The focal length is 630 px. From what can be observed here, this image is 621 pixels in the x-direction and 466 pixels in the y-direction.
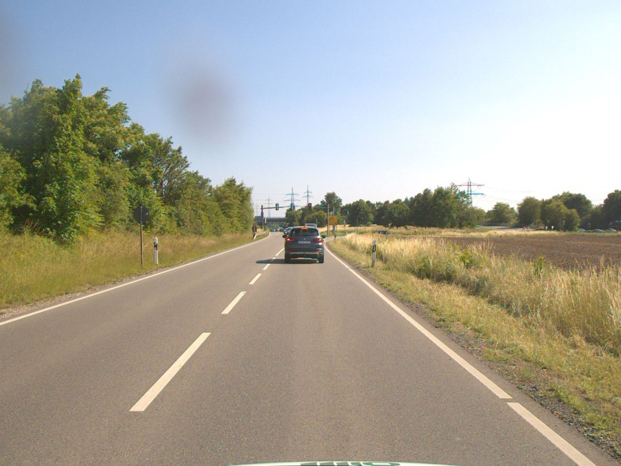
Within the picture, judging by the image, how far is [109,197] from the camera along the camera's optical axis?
32.3m

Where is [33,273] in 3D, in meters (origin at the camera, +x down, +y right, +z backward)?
(0.98, -7.02, -15.98)

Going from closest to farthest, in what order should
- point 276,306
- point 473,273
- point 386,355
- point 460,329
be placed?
point 386,355, point 460,329, point 276,306, point 473,273

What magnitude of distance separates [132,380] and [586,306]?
777 centimetres

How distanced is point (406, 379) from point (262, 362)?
1.76m

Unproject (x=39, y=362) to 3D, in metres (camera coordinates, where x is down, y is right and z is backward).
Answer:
(1.38, -3.02, -7.02)

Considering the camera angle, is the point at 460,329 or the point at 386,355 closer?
the point at 386,355

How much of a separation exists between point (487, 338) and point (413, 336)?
3.45 ft

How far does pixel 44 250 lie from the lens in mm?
21768

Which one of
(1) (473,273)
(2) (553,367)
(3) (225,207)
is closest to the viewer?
(2) (553,367)

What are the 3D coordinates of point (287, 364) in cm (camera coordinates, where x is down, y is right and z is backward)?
(140, -26, -706)

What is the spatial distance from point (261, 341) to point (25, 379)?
306 centimetres

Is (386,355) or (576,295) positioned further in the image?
(576,295)

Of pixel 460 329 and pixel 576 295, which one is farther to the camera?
pixel 576 295

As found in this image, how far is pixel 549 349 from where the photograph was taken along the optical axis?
8277 mm

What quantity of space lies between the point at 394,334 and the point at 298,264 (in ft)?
55.7

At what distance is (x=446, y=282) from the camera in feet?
61.3

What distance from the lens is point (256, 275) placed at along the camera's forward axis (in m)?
20.2

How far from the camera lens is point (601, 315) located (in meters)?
9.59

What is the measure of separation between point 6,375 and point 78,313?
4.63 metres

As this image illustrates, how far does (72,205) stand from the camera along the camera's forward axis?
78.3 feet

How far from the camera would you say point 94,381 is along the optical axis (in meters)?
6.20

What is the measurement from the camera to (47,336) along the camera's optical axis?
895 cm
